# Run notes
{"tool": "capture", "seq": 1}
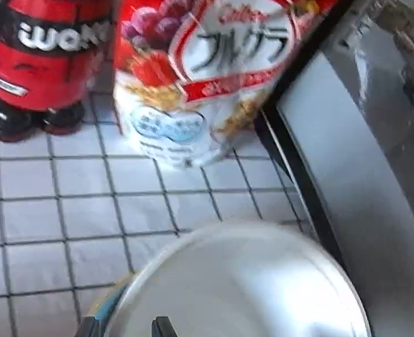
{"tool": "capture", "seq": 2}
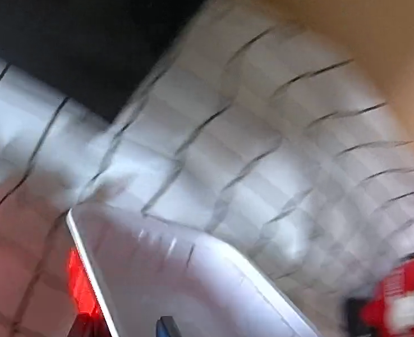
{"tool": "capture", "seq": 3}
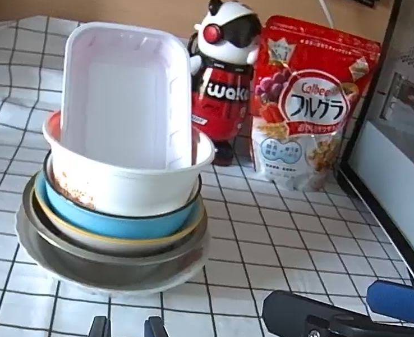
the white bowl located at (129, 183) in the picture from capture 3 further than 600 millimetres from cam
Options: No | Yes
No
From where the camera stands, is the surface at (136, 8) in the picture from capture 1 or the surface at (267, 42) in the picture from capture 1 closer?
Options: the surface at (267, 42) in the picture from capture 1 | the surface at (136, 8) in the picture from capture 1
the surface at (136, 8) in the picture from capture 1
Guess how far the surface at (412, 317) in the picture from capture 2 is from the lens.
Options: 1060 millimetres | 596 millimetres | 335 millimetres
335 millimetres
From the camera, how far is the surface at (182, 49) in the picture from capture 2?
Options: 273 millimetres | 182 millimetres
273 millimetres
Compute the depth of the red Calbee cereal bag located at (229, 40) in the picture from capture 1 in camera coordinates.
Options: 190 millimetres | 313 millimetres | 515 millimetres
313 millimetres
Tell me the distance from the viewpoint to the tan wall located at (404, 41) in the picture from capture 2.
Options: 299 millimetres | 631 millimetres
299 millimetres
